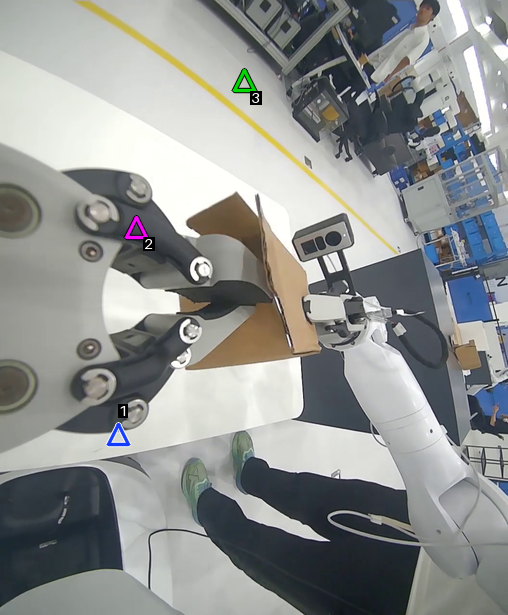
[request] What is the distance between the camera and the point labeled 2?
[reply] Estimated at 6.8 cm.
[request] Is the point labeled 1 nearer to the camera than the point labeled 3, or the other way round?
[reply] The point labeled 1 sits closer.
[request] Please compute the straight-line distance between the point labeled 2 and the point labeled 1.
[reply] About 35.3 cm.
